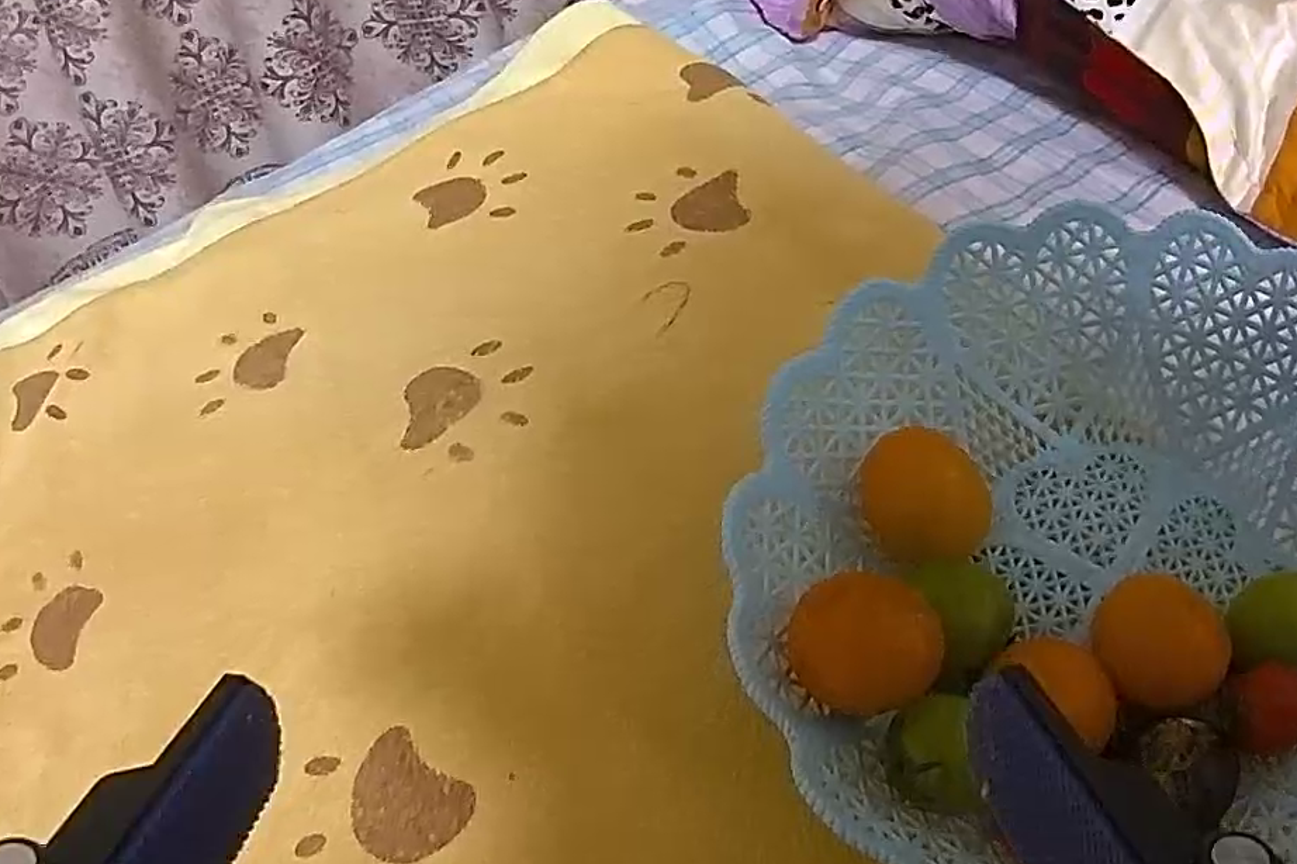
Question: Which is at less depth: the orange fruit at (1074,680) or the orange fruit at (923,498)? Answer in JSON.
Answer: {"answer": "orange fruit at (1074,680)"}

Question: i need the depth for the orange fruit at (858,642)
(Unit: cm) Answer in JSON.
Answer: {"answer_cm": 19.3}

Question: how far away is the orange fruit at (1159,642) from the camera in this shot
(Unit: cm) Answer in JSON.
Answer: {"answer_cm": 18.3}

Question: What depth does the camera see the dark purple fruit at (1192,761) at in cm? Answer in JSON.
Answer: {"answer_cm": 16.1}

